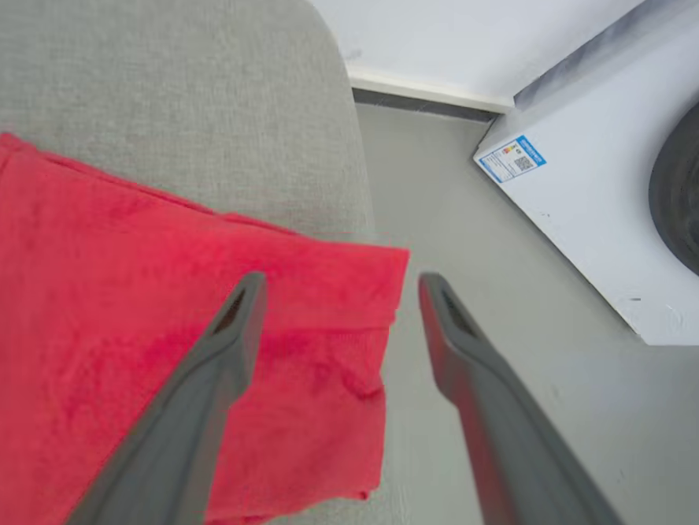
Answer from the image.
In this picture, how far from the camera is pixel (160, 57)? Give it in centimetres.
Relative to the camera, pixel (160, 57) sits at a depth of 22.5 centimetres.

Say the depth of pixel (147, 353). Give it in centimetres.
The depth of pixel (147, 353) is 16.5 centimetres.

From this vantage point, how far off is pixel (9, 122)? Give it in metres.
The distance from the camera to pixel (9, 122) is 0.177 metres.

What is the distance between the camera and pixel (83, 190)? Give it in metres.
The estimated depth of pixel (83, 190) from the camera is 0.163 metres.

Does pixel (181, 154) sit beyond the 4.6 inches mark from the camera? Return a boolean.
true

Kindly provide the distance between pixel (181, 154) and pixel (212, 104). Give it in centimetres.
The estimated distance from pixel (212, 104) to pixel (181, 154) is 4.2 centimetres.

